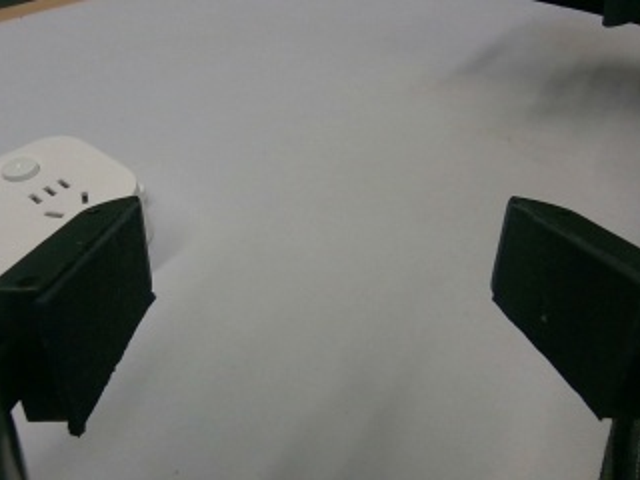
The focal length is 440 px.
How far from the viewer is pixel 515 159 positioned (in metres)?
0.28

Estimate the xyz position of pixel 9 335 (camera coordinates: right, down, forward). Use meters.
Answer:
(-0.048, 0.015, 0.063)

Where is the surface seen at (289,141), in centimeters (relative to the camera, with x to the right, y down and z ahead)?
(-2.0, -6.2, 27.2)

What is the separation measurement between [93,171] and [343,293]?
0.400 ft

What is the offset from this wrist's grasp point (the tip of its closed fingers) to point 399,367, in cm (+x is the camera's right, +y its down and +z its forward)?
(3.2, 5.2, 5.7)

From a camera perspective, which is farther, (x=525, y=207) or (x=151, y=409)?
(x=151, y=409)

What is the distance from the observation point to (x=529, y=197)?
0.815ft

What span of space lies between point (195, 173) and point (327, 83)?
0.14 metres

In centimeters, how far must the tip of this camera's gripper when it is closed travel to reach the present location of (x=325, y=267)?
9.2

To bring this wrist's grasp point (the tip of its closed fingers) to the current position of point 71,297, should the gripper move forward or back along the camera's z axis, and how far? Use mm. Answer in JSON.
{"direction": "back", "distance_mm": 39}

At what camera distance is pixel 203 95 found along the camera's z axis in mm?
306

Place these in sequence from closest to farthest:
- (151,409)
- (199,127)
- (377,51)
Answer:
(151,409) → (199,127) → (377,51)

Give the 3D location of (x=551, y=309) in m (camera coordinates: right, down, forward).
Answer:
(0.045, 0.013, 0.087)

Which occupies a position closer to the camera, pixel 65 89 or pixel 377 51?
pixel 65 89

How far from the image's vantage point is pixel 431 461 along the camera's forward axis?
0.14 m

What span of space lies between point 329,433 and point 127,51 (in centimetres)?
34.3

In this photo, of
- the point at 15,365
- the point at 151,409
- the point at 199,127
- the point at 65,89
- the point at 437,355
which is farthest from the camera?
the point at 65,89

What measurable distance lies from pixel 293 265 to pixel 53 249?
128 mm

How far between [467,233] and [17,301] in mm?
200

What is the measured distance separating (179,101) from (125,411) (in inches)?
8.70

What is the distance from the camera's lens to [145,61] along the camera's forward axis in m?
0.34

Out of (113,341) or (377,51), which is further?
(377,51)

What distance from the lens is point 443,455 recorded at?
5.66 inches

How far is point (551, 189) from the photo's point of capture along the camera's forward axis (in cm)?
25.6

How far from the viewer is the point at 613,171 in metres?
0.27

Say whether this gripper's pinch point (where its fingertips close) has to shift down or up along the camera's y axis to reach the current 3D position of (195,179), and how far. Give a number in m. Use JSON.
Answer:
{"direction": "up", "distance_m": 0.029}

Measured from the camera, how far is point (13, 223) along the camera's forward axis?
0.16 metres
